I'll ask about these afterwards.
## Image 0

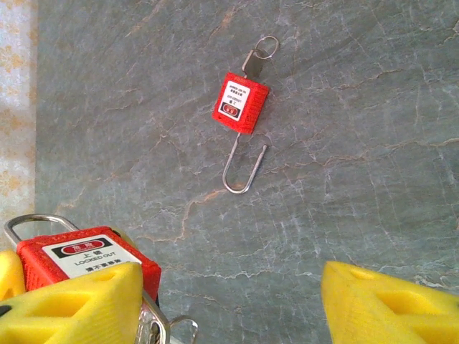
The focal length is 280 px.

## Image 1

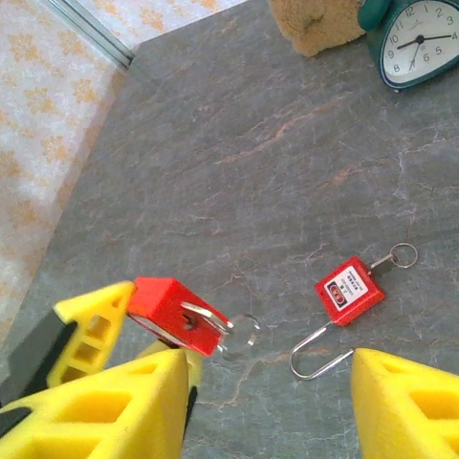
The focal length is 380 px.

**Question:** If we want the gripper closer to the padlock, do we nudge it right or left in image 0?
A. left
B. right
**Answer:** A.

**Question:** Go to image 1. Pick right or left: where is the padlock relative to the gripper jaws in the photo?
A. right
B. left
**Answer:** A.

